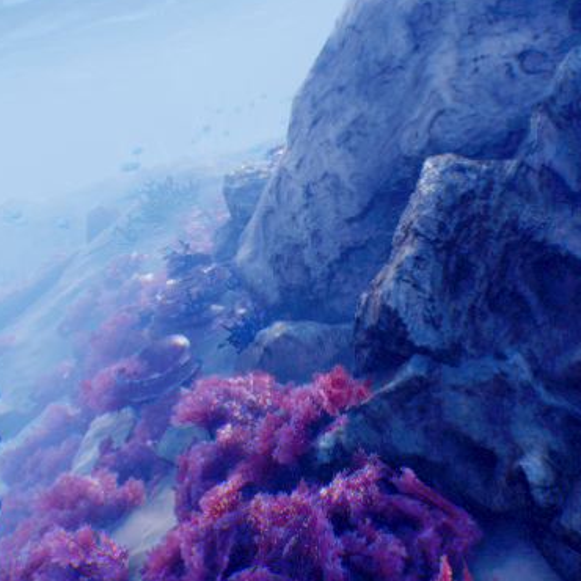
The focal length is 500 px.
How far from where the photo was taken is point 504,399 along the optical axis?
3.97 meters

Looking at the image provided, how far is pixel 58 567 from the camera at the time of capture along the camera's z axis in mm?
4663

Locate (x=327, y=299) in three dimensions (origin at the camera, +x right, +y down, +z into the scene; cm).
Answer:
(52, 8, 689)

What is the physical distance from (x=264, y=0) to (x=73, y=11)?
22.3 metres

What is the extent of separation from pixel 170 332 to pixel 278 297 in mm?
2666

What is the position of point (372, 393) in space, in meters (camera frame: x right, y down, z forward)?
(0.69, 0.82, 4.23)

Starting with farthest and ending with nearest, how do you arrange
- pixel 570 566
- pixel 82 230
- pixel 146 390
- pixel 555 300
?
1. pixel 82 230
2. pixel 146 390
3. pixel 555 300
4. pixel 570 566

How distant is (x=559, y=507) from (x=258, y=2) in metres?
50.4

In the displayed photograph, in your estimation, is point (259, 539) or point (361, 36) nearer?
point (259, 539)

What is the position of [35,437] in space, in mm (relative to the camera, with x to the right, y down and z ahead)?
(-5124, 2873, 10942)

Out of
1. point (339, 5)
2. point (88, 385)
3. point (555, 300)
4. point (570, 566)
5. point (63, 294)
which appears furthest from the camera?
point (339, 5)

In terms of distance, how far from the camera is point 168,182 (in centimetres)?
2129

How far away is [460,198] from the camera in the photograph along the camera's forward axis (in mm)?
4131

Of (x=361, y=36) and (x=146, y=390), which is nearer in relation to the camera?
(x=361, y=36)

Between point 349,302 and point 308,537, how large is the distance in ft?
11.5

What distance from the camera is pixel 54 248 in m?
29.4

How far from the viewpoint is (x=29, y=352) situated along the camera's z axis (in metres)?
16.7

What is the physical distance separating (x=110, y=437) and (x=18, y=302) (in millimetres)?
14380

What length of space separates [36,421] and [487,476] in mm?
12333

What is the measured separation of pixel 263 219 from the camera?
8.39 meters

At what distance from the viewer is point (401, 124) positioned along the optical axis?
5.88m

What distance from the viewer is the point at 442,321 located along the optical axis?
13.6ft
